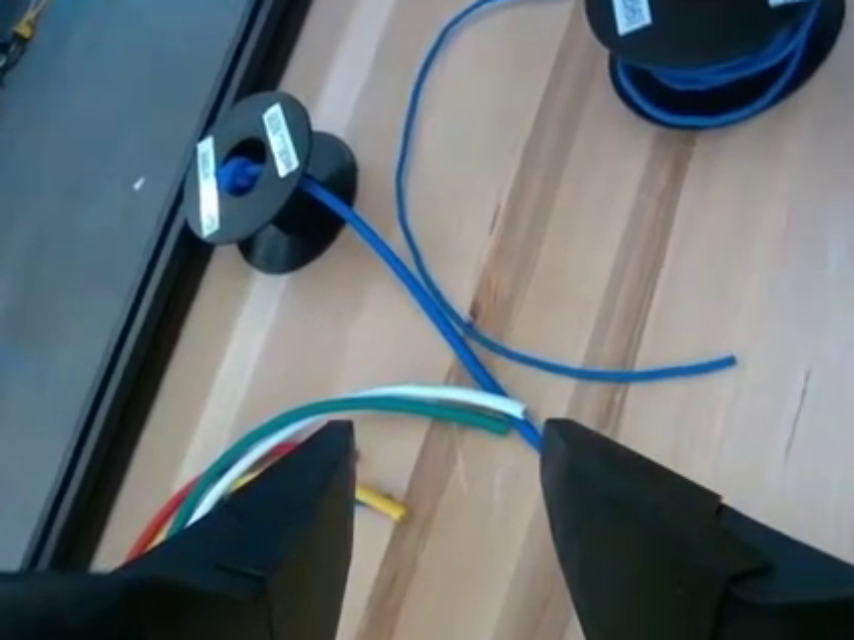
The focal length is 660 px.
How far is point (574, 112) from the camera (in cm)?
23.2
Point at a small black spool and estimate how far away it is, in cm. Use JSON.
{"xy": [269, 219], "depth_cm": 24.7}
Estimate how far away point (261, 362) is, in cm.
27.4
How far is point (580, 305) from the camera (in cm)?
21.0
